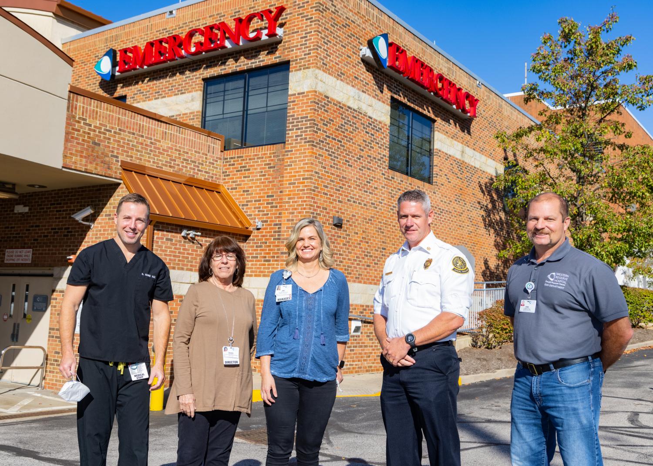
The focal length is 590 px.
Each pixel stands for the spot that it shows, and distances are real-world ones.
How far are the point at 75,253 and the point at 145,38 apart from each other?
22.4 feet

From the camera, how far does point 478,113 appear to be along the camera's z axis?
62.4 ft

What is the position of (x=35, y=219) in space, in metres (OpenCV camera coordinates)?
(-6.34, -0.28, 12.95)

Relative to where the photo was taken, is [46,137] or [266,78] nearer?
[46,137]

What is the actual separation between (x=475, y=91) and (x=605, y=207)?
527cm

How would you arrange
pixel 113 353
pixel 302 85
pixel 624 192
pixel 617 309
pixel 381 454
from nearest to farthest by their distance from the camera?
pixel 617 309, pixel 113 353, pixel 381 454, pixel 302 85, pixel 624 192

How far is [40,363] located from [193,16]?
9008mm

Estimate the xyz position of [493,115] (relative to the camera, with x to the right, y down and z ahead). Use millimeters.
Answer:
(5622, -3943, 20016)

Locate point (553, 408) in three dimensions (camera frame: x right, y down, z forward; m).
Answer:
(1.39, 1.07, 3.63)

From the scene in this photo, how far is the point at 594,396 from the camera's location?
143 inches

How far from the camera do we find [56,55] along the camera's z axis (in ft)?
34.5

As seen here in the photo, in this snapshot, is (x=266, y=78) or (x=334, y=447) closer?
(x=334, y=447)

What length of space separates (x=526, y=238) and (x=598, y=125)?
407cm

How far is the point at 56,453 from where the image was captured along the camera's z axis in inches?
257

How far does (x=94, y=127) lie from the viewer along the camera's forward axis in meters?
11.2

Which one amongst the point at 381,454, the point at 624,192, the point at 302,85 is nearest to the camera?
the point at 381,454

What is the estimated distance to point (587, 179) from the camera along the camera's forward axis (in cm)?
1894

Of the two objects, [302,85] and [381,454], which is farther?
[302,85]

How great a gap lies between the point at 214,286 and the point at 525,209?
2489mm

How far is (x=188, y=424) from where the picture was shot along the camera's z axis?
4320mm

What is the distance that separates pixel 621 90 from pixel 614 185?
291 centimetres

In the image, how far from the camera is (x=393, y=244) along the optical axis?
15133 mm

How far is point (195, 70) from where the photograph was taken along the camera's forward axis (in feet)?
49.3
